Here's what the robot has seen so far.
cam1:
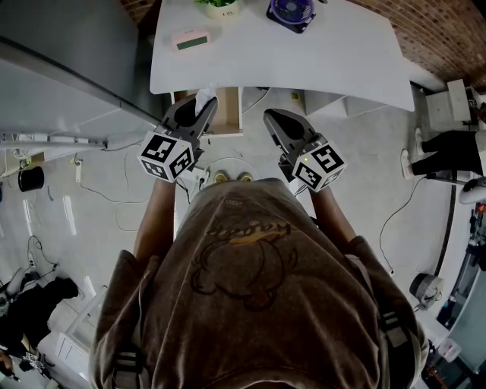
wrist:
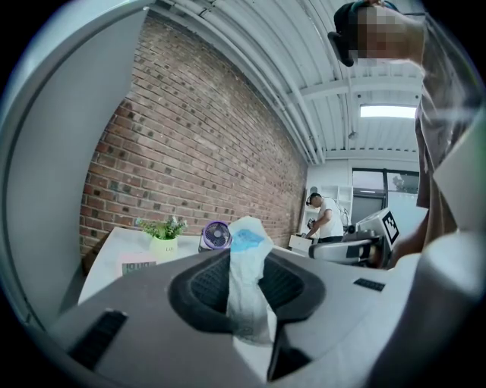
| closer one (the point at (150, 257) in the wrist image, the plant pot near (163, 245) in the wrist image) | The point at (150, 257) in the wrist image. |
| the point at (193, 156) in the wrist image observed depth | 738 mm. |
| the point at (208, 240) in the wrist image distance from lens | 527 mm. |
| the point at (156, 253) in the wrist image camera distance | 370 mm. |
